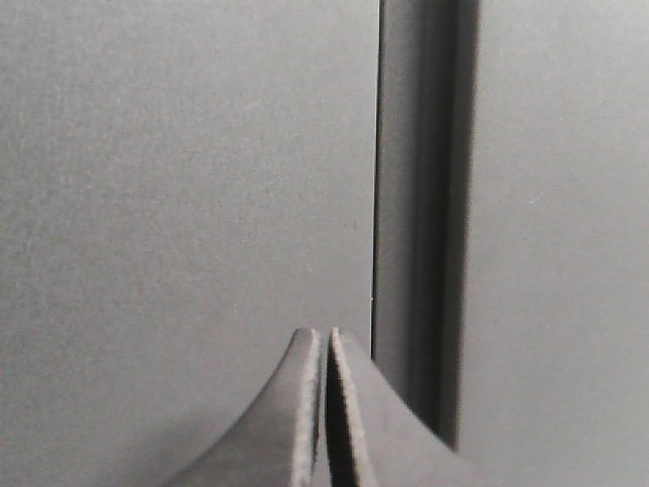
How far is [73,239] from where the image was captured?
0.157 meters

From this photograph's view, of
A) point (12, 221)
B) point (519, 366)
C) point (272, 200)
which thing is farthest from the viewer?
point (519, 366)

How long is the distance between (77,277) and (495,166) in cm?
16.7

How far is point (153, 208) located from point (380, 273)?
0.331 ft

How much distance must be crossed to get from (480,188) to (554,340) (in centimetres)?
10.4

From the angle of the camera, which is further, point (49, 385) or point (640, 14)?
point (640, 14)

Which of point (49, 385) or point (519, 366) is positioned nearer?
point (49, 385)

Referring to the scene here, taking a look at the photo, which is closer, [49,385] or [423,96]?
[49,385]

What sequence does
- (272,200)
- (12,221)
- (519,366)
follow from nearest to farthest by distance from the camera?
(12,221) → (272,200) → (519,366)

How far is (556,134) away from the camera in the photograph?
23.3 centimetres

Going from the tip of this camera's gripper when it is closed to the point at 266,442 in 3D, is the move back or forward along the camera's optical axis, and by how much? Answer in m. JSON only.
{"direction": "back", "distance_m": 0.047}

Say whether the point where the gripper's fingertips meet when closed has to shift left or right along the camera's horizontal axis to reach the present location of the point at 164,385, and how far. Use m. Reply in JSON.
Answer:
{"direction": "left", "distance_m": 0.056}

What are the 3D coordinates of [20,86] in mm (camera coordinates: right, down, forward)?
(-88, -39, 146)

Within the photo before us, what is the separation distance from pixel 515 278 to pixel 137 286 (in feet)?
0.549

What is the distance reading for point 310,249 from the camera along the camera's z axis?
20.0cm

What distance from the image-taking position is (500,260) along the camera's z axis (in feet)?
0.750

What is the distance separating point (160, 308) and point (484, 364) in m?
0.149

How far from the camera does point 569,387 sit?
27.7 centimetres

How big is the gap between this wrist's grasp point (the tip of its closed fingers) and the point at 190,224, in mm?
82

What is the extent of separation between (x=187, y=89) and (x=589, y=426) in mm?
290

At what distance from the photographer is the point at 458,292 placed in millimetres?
221

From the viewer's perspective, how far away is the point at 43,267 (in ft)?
0.503

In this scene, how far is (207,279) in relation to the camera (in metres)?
0.181

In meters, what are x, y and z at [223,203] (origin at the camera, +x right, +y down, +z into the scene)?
(-0.037, -0.007, 0.181)

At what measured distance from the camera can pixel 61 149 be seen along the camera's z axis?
0.503ft

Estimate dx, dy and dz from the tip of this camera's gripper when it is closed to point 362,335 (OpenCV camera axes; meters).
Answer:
(0.018, 0.021, 0.124)

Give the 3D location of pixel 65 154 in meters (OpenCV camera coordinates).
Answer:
(-0.079, -0.021, 0.154)
